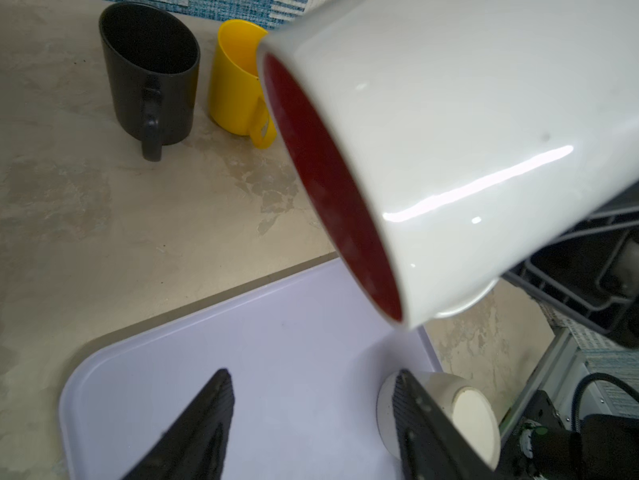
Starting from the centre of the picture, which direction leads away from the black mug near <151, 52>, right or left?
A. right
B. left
A
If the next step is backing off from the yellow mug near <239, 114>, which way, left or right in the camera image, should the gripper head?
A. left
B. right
B
